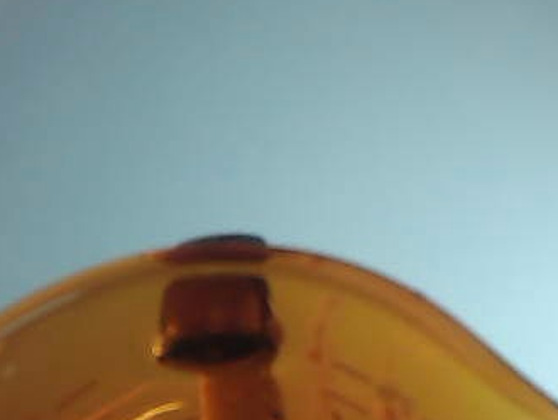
Q1. Need depth of the spot at pixel (445, 112) from the camera. Use cm. Reply in plain English.
A1. Its depth is about 71.6 centimetres.

Q2. Distance of the spot at pixel (82, 121) relative to the spot at pixel (274, 41), in cm? Reply in plain English.
A2. Estimated: 18.8 centimetres.

Q3. How far from the camera would you say the spot at pixel (274, 41) is, in cm? Reply in plain English.
A3. About 71.6 centimetres.

Q4. camera to the spot at pixel (509, 97) distance pls
Use cm. Reply in plain English.
A4. Looks like 73.0 centimetres.

Q5. From this vantage point, how far off is the spot at pixel (479, 122), in cm? Reply in plain English.
A5. The depth is 71.7 centimetres.

